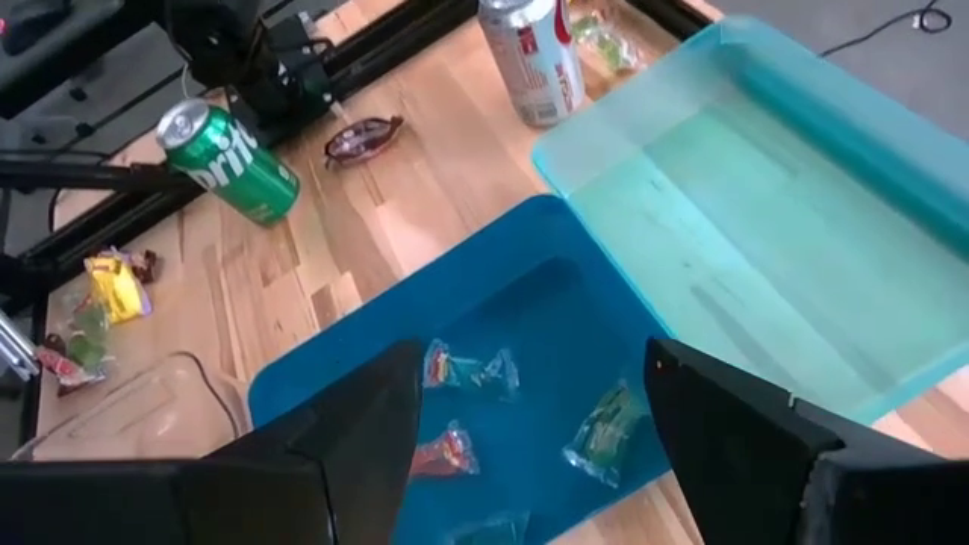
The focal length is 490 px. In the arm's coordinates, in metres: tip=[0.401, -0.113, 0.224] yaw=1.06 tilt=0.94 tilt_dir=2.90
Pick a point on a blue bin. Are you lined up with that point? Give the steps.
Blue bin: pixel (336, 353)
Going straight down, the gripper lands at: (635, 482)
Error right in the image ~ -0.198 m
Error up in the image ~ 0.091 m
Image right, in the arm's axes = (cos(yaw), sin(yaw)) = (cos(1.06), sin(1.06)) = (0.489, 0.872)
Image up, in the arm's axes = (-sin(yaw), cos(yaw)) = (-0.872, 0.489)
Move = error right * image right + error up * image up = -0.198 * (0.489, 0.872) + 0.091 * (-0.872, 0.489) = (-0.176, -0.128) m
Goal = tip + move = (0.401, -0.113) + (-0.176, -0.128) = (0.225, -0.241) m
Distance to move = sqrt((-0.176)**2 + (-0.128)**2) = 0.218 m
Lined up (within 0.02 m)? 0.218 >= 0.02, so no
